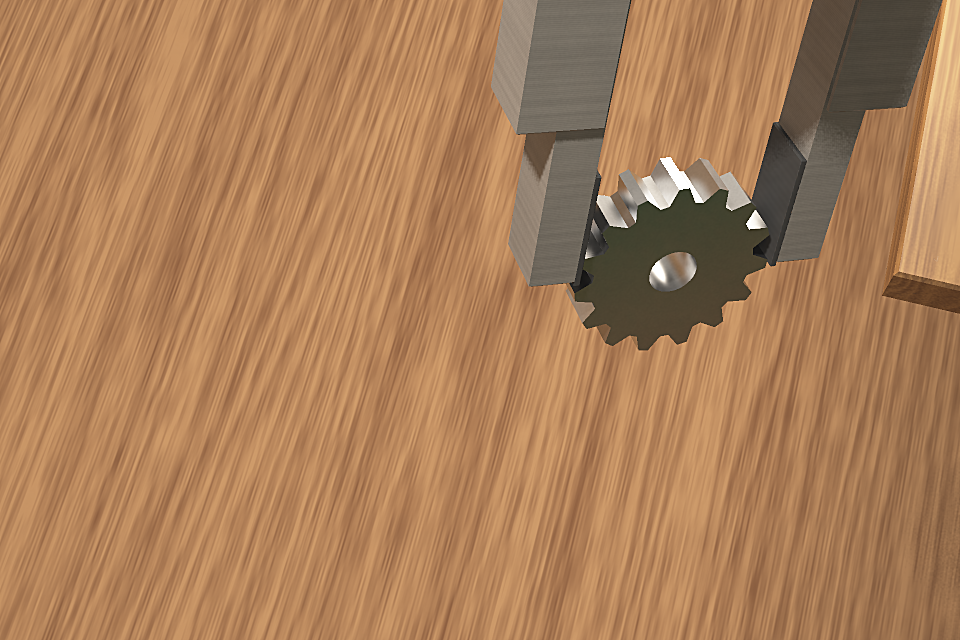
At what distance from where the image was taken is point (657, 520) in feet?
5.58

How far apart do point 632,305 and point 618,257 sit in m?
0.02

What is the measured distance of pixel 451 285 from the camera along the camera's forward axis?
180.0cm

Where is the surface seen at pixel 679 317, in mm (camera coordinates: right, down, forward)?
(56, -1, 462)

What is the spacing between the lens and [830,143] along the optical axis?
432mm

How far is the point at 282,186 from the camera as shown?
1846 mm

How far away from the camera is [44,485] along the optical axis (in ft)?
5.62

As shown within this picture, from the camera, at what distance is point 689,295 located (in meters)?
0.46

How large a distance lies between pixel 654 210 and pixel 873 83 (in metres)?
0.06

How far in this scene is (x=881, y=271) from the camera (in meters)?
1.81

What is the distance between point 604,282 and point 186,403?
1351 millimetres

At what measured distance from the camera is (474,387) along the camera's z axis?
5.759 ft

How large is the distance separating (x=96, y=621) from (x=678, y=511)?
23.59 inches

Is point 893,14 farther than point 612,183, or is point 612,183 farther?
point 612,183

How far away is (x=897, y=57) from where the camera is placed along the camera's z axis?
418mm

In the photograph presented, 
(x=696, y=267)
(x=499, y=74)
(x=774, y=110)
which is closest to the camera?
(x=499, y=74)

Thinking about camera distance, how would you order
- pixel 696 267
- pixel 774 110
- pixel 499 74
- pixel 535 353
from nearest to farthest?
pixel 499 74
pixel 696 267
pixel 535 353
pixel 774 110

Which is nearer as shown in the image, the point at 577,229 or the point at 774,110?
the point at 577,229

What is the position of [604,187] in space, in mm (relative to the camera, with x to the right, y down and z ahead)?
(139, -148, 1846)

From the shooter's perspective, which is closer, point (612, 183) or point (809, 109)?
point (809, 109)

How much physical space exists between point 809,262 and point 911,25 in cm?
142.2

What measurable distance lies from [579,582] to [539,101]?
132.3 centimetres

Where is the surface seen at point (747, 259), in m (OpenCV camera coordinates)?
(0.073, -0.017, 0.455)
